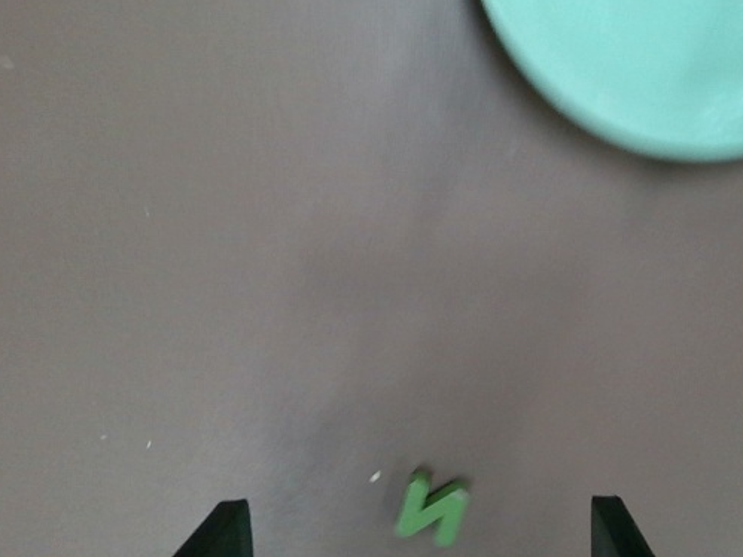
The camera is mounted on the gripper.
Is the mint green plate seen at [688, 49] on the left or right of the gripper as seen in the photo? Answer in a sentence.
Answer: In this image, the mint green plate sits on the gripper's right.
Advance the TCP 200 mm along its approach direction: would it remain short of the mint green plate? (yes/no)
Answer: no
